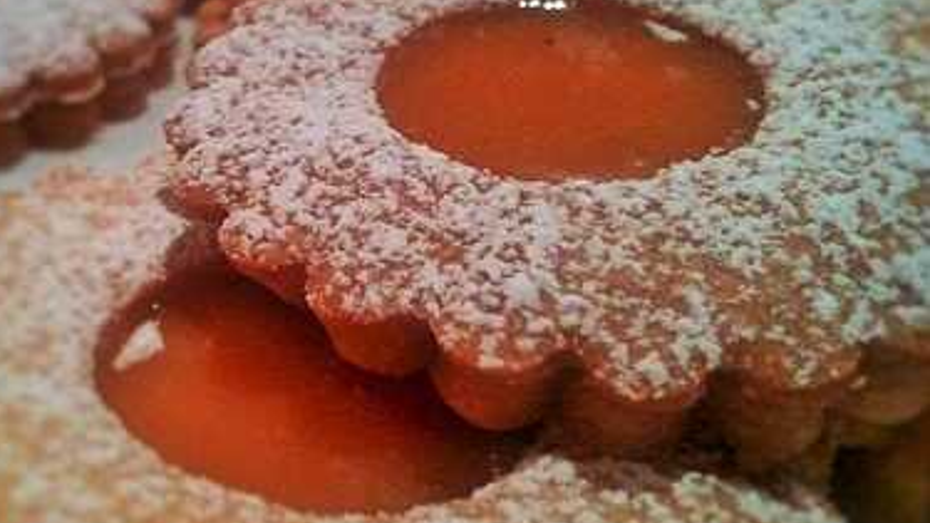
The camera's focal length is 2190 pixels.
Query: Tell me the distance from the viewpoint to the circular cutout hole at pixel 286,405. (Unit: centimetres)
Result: Approximately 14.1 cm.
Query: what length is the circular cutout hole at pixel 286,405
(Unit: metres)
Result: Approximately 0.026 m.
